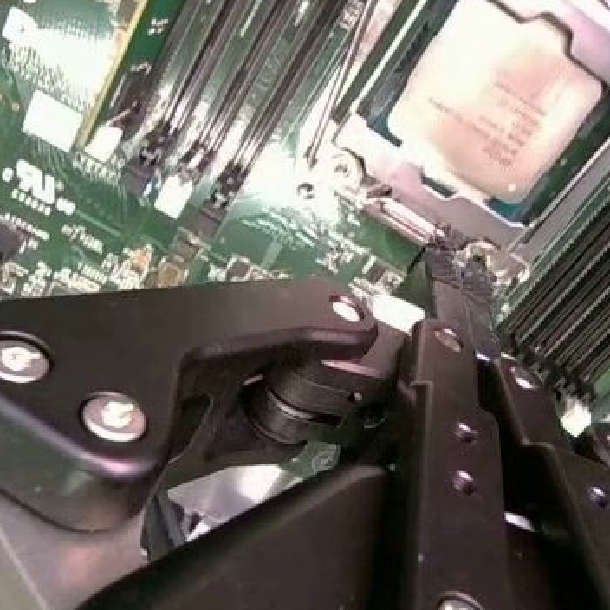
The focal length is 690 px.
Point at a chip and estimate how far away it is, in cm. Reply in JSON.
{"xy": [496, 101], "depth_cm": 17.1}
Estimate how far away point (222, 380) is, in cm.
9.6
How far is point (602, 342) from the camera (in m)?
0.215
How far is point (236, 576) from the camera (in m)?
0.064
